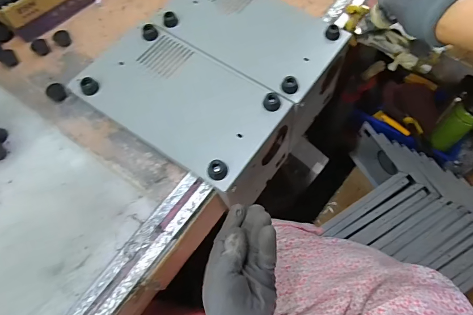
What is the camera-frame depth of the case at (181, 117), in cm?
50.8
